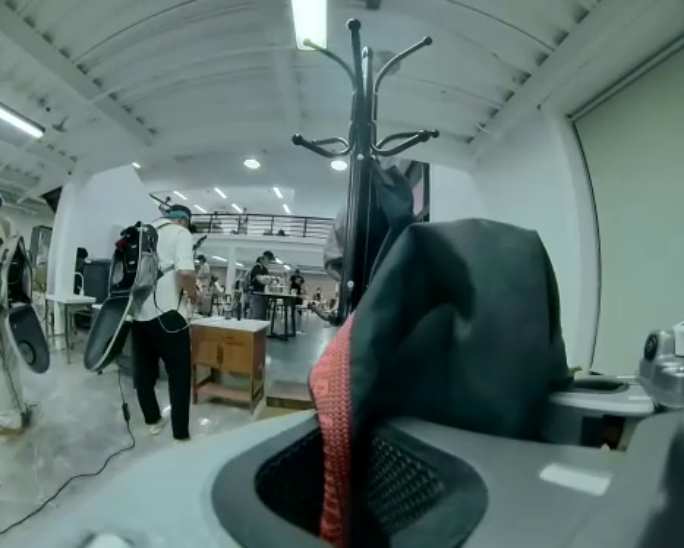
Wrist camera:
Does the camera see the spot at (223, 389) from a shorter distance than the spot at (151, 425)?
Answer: no
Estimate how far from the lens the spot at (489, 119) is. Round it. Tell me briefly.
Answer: The spot at (489, 119) has a depth from the camera of 1.8 m.
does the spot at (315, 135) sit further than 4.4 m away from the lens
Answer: no
